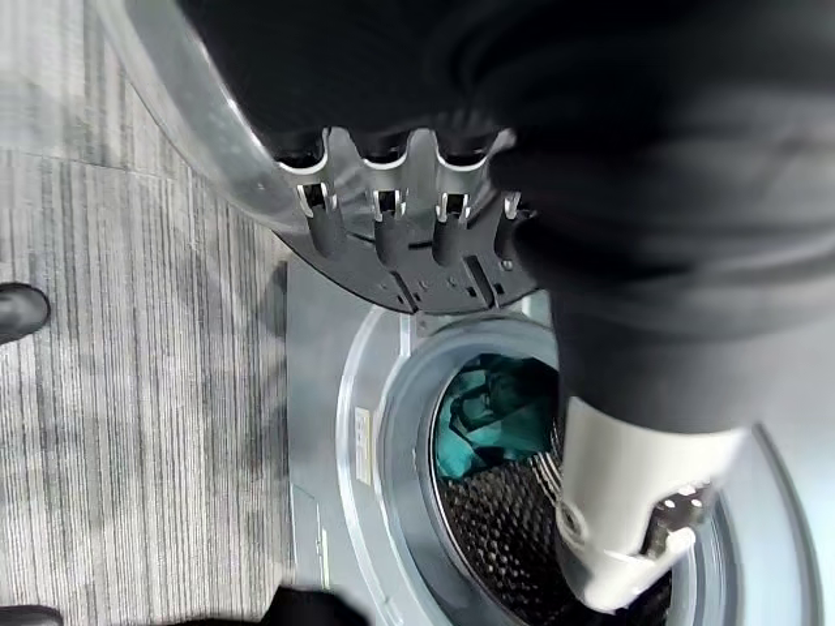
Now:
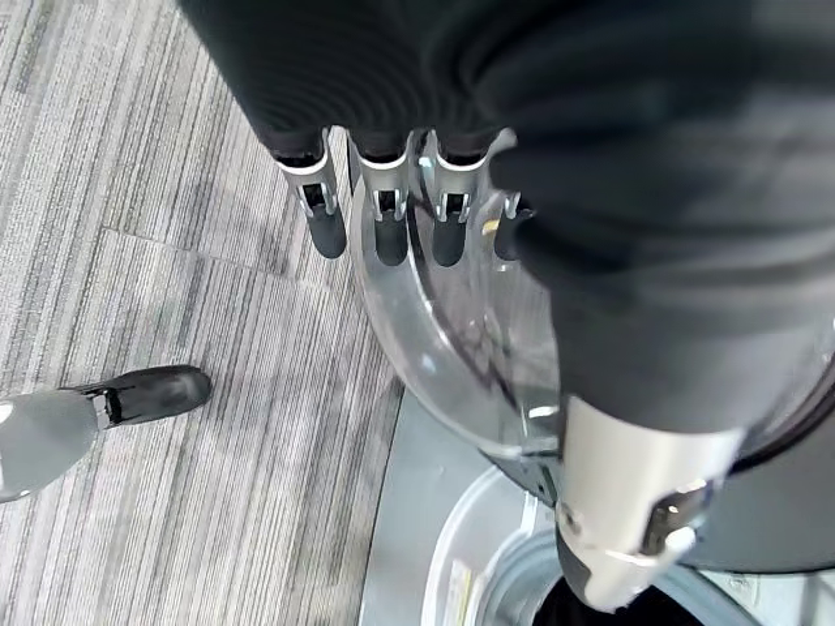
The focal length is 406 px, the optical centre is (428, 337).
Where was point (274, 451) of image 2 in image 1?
[154, 364]
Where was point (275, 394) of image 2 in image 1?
[137, 302]
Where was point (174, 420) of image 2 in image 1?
[17, 346]
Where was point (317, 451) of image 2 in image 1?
[206, 357]
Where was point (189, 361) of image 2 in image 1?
[14, 278]
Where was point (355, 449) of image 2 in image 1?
[249, 348]
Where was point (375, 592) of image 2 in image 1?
[301, 475]
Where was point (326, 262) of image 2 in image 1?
[159, 146]
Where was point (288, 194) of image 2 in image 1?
[88, 67]
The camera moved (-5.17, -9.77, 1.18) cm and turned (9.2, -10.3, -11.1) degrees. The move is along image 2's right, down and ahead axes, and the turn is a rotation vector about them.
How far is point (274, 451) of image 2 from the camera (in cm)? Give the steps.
In image 1: (154, 364)
Lens distortion: small
Corrected for the turn = (154, 364) rotated by (-9.2, 10.3, 11.1) degrees = (241, 382)
Parallax in y = 382 - 451 = -69 px
Pixels from centre = 382 - 337 = 45 px
Depth = (focal length * move down - pixels from centre * move ahead) / parallax = (406 * (-9.77) - 45 * 1.18) / (-69) = (-3966.62 - 53.1) / (-69) = -4019.72 / (-69) = 58.3 cm
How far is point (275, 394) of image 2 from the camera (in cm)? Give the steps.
In image 1: (137, 302)
Lens distortion: small
Corrected for the turn = (137, 302) rotated by (-9.2, 10.3, 11.1) degrees = (242, 324)
Parallax in y = 324 - 394 = -70 px
Pixels from centre = 324 - 337 = -13 px
Depth = (focal length * move down - pixels from centre * move ahead) / parallax = (406 * (-9.77) - (-13) * 1.18) / (-70) = (-3966.62 - (-15.34)) / (-70) = -3951.28 / (-70) = 56.4 cm
